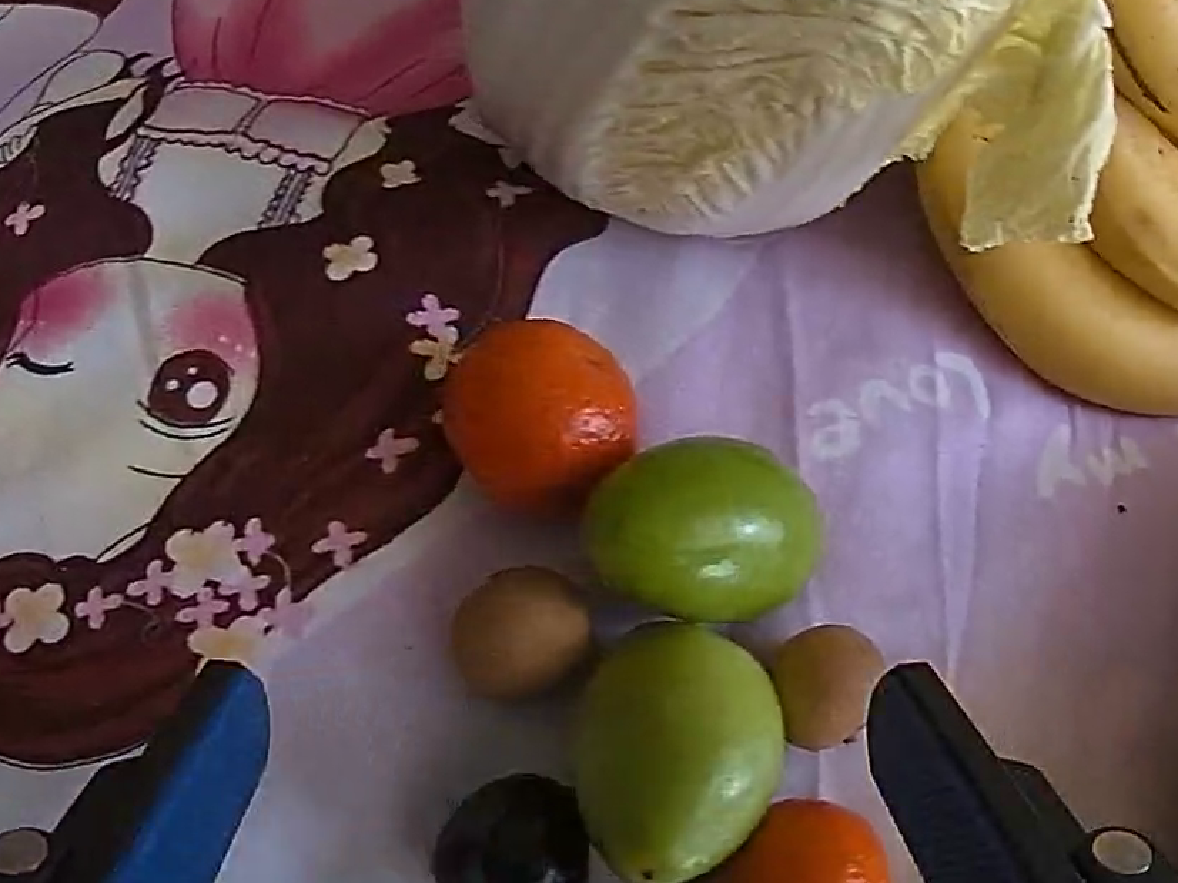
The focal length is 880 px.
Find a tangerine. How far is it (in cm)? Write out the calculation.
Pixel: (538, 408)
Edges: (472, 477), (603, 346)
Size in the image = sqrt((603 - 472)^2 + (477 - 346)^2) = 185 px
True size: about 3.7 cm
Distance from the camera = focal length * true size / size in the image = 880 * 3.7 / 185 = 17.6 cm
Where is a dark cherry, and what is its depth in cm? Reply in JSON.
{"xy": [514, 846], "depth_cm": 14.2}
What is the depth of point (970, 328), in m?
0.215
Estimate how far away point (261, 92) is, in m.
0.225
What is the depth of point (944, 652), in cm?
18.0
